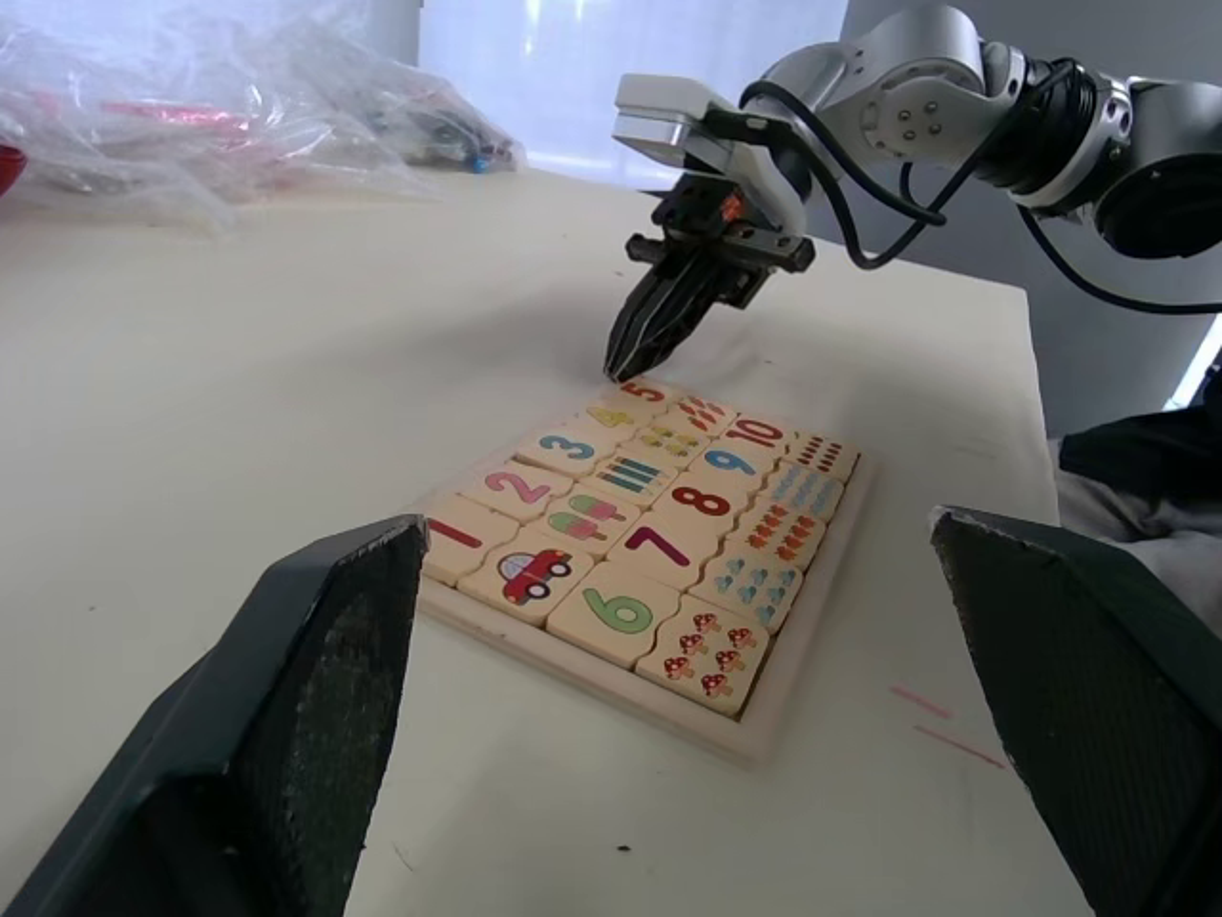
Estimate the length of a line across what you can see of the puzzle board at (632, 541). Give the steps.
Real span ≈ 12.5 cm
Endpoints: (462, 478), (820, 611)
Span in pixels = √((820 - 462)² + (611 - 478)²) = 382 px
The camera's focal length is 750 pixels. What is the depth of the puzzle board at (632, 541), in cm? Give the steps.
Depth = focal length × real span / span in pixels = 750 × 12.5 / 382 = 24.5 cm
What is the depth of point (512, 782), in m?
0.159
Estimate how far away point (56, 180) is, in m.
0.438
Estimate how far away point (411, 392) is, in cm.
31.7
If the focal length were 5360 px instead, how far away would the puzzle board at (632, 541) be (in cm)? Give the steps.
Depth = focal length × real span / span in pixels = 5360 × 12.5 / 382 = 175.4 cm
